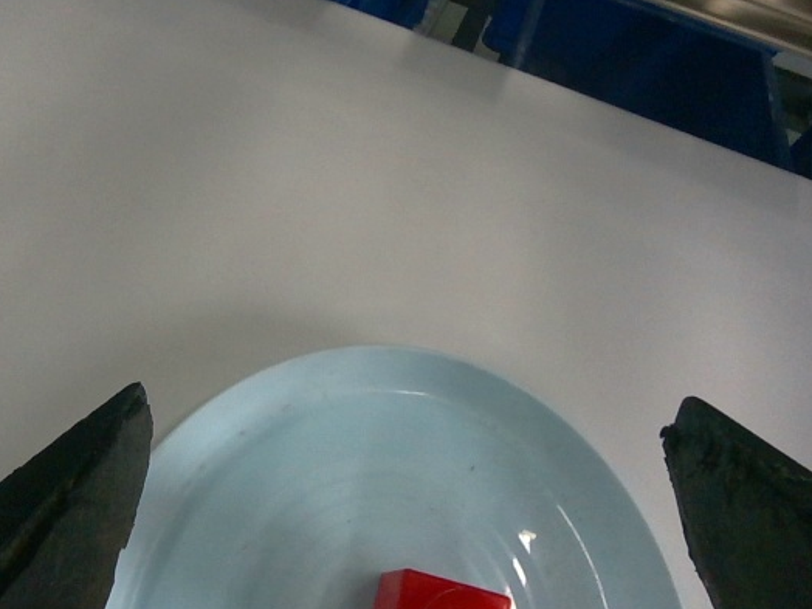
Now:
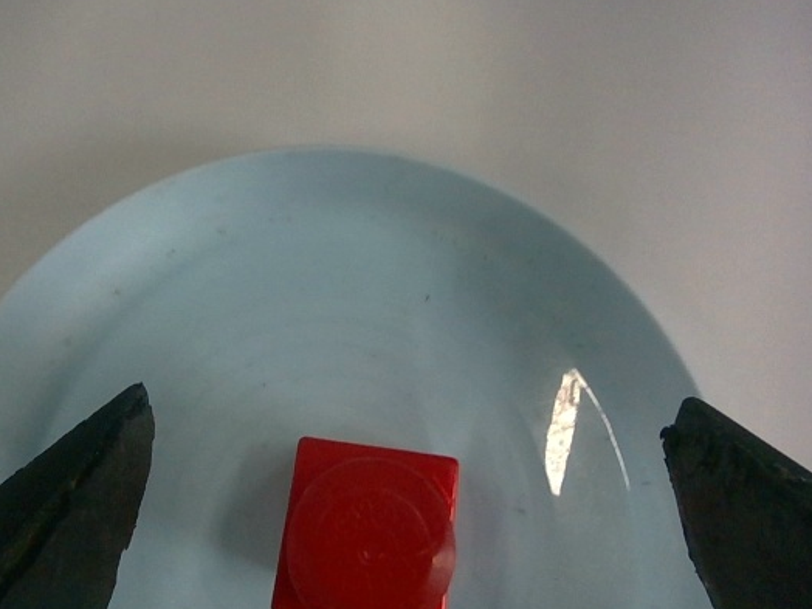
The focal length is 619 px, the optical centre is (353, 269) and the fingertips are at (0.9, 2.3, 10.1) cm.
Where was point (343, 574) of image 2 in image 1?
out of view
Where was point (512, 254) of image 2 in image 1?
[537, 444]
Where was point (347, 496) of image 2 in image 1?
out of view
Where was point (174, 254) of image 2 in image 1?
[288, 409]
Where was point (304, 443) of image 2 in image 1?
[406, 573]
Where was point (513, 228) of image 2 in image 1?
[540, 425]
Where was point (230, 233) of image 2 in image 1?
[332, 399]
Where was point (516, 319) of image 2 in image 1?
[536, 494]
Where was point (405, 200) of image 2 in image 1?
[464, 393]
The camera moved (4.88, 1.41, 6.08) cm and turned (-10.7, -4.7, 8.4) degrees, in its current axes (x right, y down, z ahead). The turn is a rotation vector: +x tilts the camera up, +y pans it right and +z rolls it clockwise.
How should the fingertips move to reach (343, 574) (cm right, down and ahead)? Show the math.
Same point in image 1: out of view, so can't triangulate
Depth ≈ 9.4 cm
Right of the camera = (x − centre x) × depth / focal length = (343 − 353) × 9.4 / 619 = -0.2 cm
Down from the camera = (y − centre y) × depth / focal length = (574 − 269) × 9.4 / 619 = 4.6 cm
From the fingertips = (right, down, depth) − fingertips = (-0.2, 4.6, 9.4) − (0.9, 2.3, 10.1) = (-1.1, 2.3, -0.7) cm
Between the fingers? maybe
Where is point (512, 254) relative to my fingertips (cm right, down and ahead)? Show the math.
Same point in image 1: (537, 444)
Lens distortion: small
Corrected for the turn = (537, 444) rotated by (10.7, 4.7, -8.4) degrees = (603, 296)
Shift in x = 603 − 512 = 91 px
Pixels from centre = 603 − 353 = 250 px
Depth = (focal length × move right − pixels from centre × move ahead) / shift = (619 × 4.88 − 250 × 6.08) / 91 = (3020.72 − 1520) / 91 = 1500.72 / 91 = 16.5 cm
Right of the camera = (x − centre x) × depth / focal length = (512 − 353) × 16.5 / 619 = 4.2 cm
Down from the camera = (y − centre y) × depth / focal length = (254 − 269) × 16.5 / 619 = -0.4 cm
From the fingertips = (right, down, depth) − fingertips = (4.2, -0.4, 16.5) − (0.9, 2.3, 10.1) = (3.3, -2.7, 6.4) cm
Between the fingers? no
